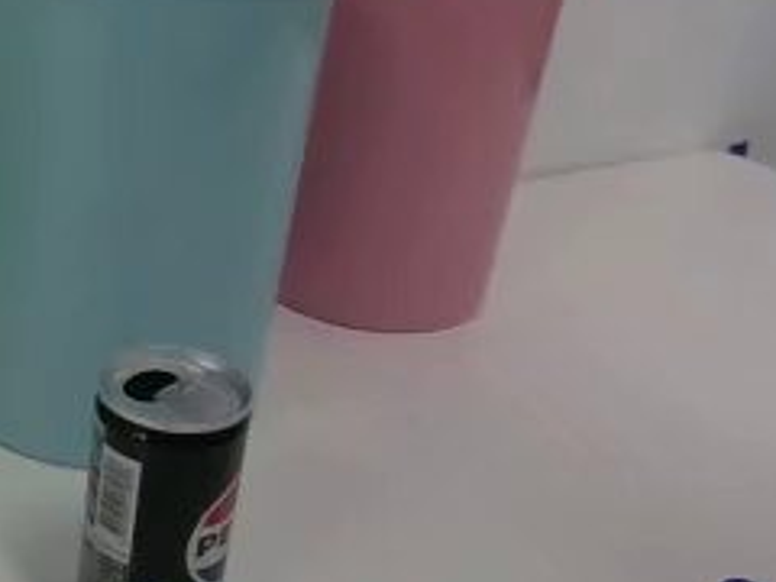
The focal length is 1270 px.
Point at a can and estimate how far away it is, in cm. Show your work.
Pixel: (163, 483)
Endpoints: (89, 499), (230, 519)
Size in the image = √((230 − 89)² + (519 − 499)²) = 142 px
Real size ≈ 4.8 cm
Distance = focal length × real size / size in the image = 1270 × 4.8 / 142 = 42.9 cm
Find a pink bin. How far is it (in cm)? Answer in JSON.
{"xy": [444, 30], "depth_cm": 63.0}
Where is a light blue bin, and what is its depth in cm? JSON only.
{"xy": [124, 118], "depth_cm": 48.2}
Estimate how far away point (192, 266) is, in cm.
51.9
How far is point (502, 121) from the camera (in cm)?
66.6
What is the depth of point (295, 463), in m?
0.577
